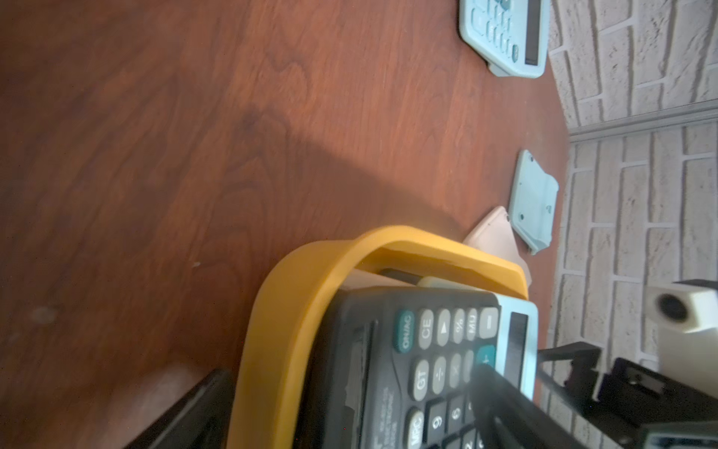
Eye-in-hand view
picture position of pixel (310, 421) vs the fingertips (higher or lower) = Lower
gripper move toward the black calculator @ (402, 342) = Right 17mm; up 14mm; forward 1mm
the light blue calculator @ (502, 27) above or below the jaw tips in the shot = Above
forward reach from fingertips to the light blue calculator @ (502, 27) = 272mm
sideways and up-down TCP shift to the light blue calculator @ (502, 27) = Right 160mm; up 150mm
